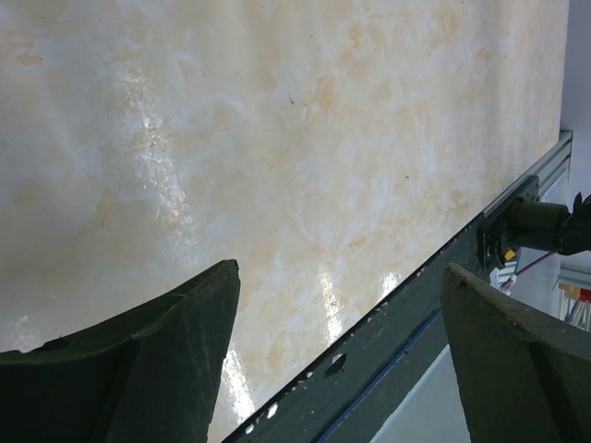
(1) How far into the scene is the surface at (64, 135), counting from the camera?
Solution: 0.160 m
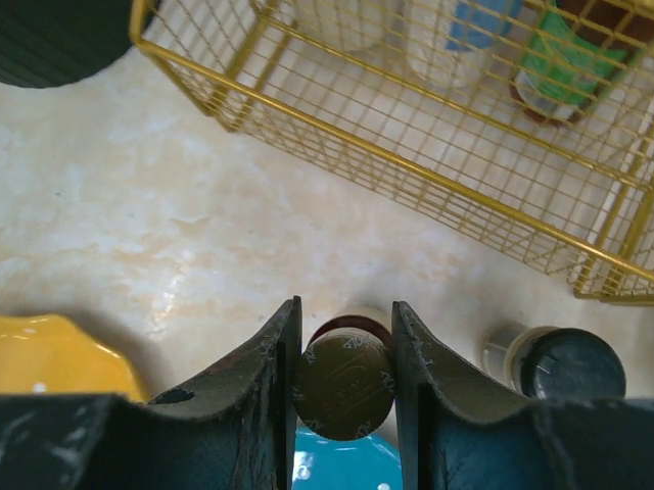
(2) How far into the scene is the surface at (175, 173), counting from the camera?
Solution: 0.315 m
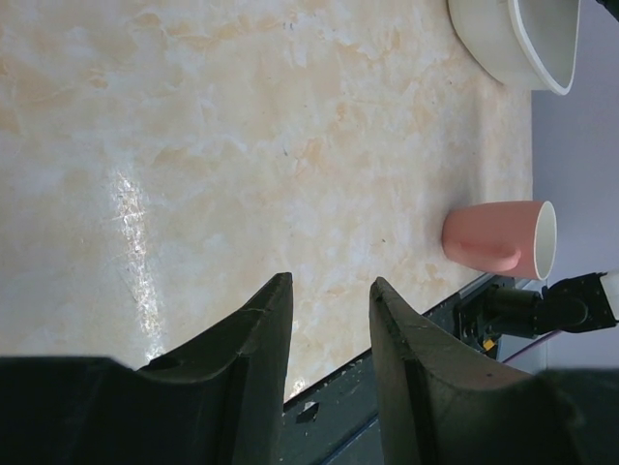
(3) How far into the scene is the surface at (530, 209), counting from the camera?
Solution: 0.401 m
